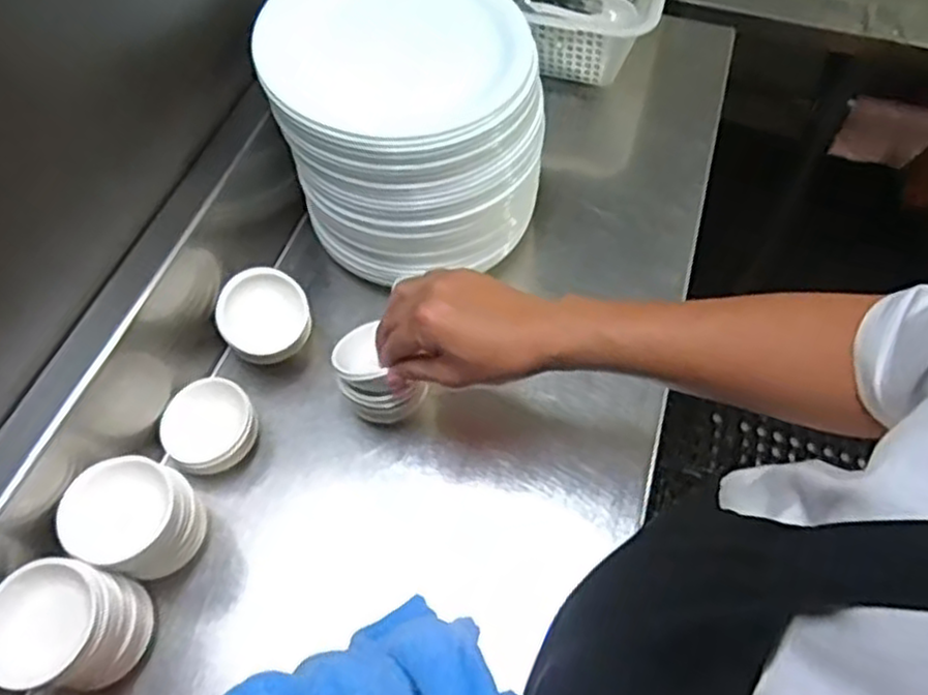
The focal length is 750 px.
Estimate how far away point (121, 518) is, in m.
0.519
